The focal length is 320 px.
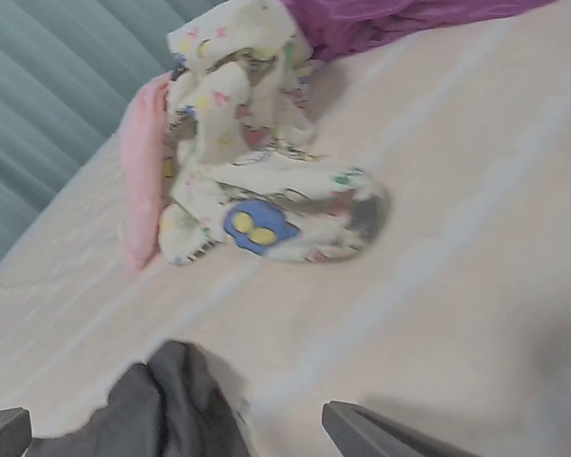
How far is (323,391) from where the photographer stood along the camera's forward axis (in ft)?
0.417

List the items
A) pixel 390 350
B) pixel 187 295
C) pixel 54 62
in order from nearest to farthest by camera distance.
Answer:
pixel 390 350 < pixel 187 295 < pixel 54 62

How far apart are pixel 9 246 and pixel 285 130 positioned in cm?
178.4

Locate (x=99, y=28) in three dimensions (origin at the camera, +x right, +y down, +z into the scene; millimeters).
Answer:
(-718, -889, 1091)

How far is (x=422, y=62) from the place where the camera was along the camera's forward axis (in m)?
0.238

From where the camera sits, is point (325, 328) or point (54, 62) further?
point (54, 62)

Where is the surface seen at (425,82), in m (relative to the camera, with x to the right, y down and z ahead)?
(0.103, -0.100, 0.221)

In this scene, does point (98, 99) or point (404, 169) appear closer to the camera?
point (404, 169)

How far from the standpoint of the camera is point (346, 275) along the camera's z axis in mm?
159

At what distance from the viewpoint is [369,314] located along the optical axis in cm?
14.1

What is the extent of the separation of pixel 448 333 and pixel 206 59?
198 mm

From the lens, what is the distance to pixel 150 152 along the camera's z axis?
220 mm

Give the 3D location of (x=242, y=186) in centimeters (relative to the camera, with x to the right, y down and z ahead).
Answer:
(-2.5, -2.5, 18.8)

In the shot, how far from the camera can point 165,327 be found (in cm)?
19.6

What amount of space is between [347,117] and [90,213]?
1.529ft

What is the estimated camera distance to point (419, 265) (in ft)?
0.471

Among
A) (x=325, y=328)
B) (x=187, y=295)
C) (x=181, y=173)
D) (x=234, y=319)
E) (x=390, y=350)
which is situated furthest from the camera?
(x=181, y=173)

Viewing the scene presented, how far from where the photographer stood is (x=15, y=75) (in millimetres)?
984

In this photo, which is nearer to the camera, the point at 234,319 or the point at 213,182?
the point at 234,319

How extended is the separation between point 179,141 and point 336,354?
7.33 inches

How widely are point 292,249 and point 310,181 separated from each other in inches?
1.46

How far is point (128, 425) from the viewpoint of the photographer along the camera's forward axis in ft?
0.427

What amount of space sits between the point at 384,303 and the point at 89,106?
1511 millimetres
